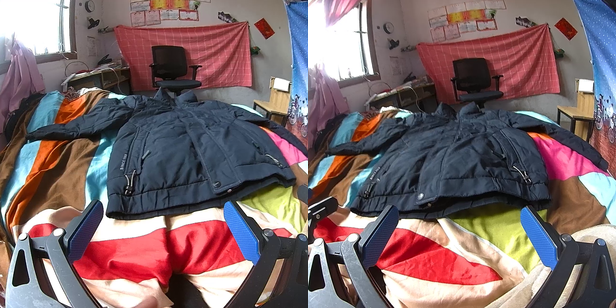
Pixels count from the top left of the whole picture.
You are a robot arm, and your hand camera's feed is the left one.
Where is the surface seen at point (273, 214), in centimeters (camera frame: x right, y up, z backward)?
(22.8, -11.4, -18.8)

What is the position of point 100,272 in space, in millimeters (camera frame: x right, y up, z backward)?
(-81, -167, -146)

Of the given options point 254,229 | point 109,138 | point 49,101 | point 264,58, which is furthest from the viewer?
point 264,58

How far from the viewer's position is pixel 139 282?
136 millimetres

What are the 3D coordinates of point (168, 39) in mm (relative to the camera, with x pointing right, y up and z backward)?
(169, 1525, -1496)

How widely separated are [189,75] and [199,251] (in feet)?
6.566

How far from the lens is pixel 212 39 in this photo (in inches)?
55.89

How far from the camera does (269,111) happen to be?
0.873 m

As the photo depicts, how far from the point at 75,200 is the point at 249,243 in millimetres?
312

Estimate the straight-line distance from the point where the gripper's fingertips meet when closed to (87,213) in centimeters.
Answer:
6.8

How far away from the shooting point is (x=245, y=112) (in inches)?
20.18

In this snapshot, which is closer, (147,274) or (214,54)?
(147,274)

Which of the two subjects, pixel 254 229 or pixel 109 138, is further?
pixel 109 138

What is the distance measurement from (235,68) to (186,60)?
2.538ft

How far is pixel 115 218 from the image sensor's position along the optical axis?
0.242 metres

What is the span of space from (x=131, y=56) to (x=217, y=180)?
199.9 cm

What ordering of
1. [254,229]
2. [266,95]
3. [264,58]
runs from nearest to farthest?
[254,229], [264,58], [266,95]

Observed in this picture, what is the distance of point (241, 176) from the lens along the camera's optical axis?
23.1 centimetres

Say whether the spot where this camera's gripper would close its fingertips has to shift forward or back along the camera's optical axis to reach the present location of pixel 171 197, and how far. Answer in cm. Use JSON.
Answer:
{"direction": "forward", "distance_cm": 11.9}

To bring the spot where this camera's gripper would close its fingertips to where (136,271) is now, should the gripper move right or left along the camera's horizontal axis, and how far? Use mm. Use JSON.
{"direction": "left", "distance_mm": 32}

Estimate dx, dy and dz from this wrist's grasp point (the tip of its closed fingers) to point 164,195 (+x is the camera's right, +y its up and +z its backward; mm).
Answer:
(12, -33, -122)

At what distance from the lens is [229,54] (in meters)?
1.508

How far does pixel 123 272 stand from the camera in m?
0.149

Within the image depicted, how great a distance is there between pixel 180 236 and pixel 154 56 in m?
1.878

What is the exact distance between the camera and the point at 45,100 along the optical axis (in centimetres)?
63.0

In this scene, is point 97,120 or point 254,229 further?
point 97,120

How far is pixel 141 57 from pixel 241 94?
5.135 feet
